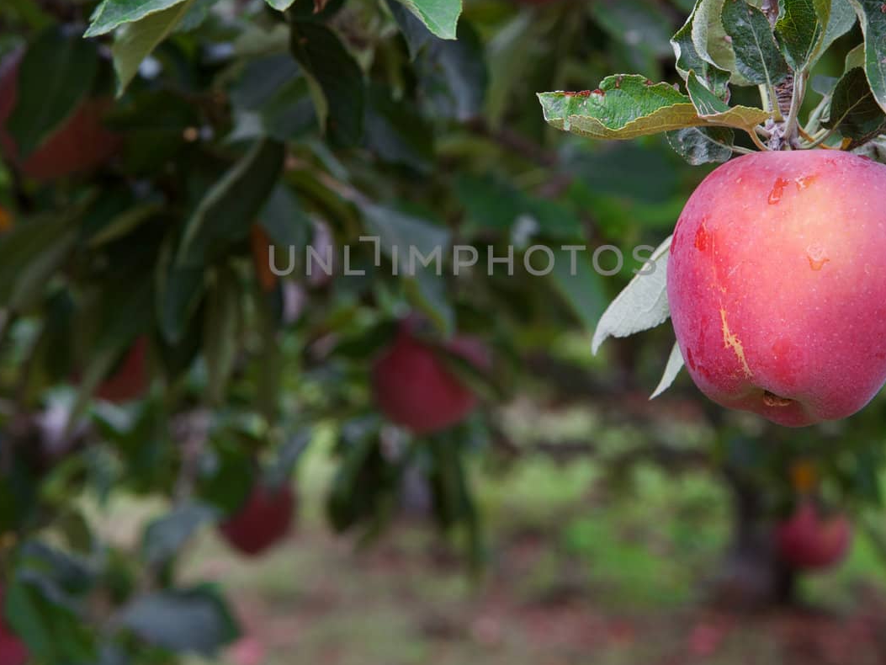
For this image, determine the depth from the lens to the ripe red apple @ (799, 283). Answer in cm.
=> ~48.5 cm
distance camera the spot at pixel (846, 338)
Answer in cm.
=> ~48.7 cm
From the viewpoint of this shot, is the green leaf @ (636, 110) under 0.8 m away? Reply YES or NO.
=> YES
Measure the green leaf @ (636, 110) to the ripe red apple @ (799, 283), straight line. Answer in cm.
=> ~6.7 cm
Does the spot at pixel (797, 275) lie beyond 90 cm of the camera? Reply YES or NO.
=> NO
